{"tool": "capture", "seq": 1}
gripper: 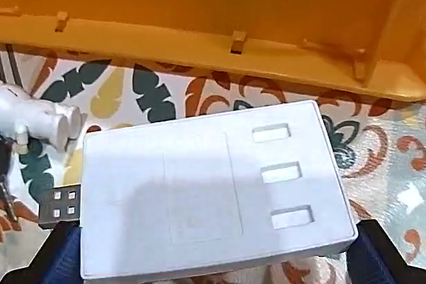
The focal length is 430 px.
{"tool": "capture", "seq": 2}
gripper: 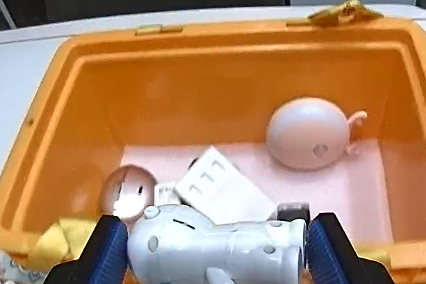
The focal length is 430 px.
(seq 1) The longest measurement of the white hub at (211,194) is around 73 millimetres.
